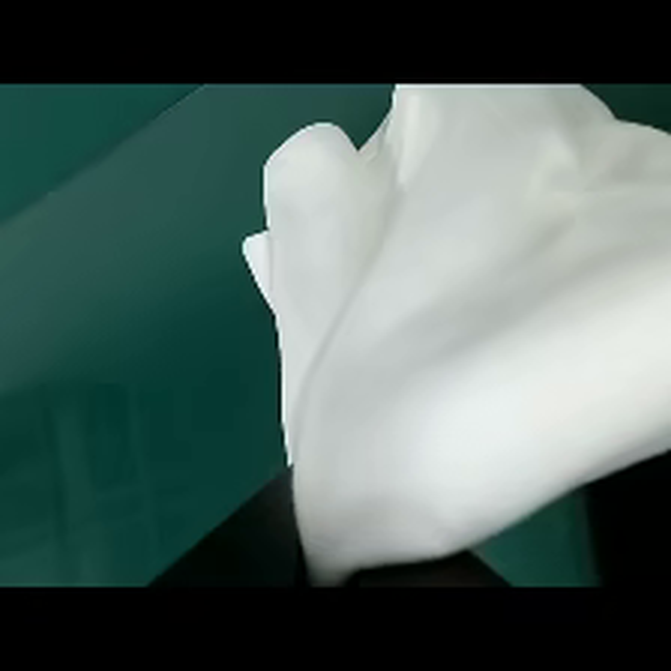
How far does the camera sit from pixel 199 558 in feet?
0.367

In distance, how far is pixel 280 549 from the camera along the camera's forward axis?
0.118 meters

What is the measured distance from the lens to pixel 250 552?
0.115 meters

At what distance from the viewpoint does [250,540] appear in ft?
0.391

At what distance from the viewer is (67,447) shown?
45.9 centimetres

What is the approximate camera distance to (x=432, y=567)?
0.358 ft

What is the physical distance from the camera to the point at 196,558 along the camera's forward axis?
0.112 m
